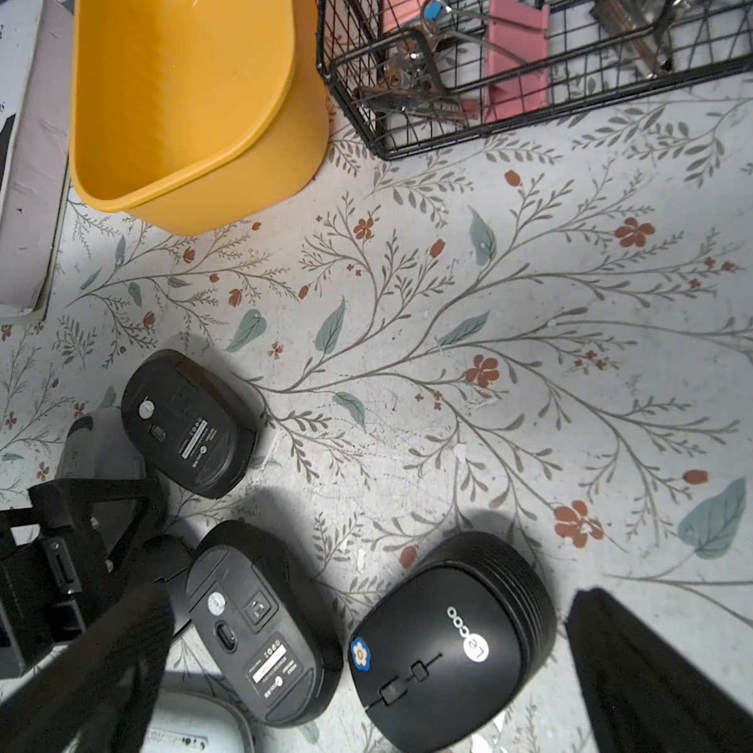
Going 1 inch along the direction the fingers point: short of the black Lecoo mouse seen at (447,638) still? yes
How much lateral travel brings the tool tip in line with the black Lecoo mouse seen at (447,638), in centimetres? 2.9 centimetres right
